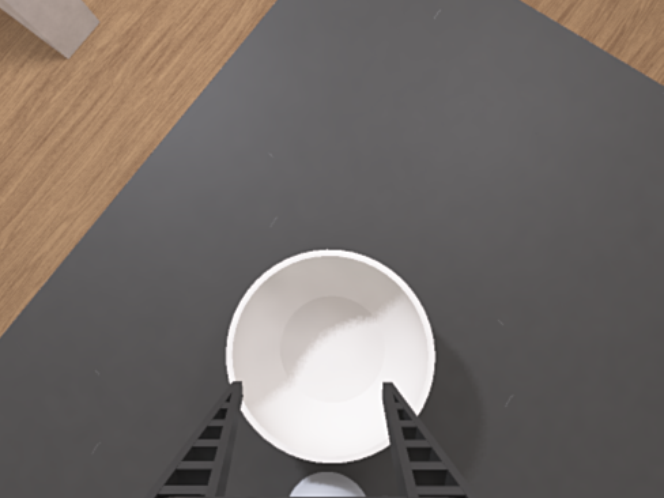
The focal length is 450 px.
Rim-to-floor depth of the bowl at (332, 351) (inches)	2.2
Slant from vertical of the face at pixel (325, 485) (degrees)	2
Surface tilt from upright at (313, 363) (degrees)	90
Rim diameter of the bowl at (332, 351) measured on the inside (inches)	5.9
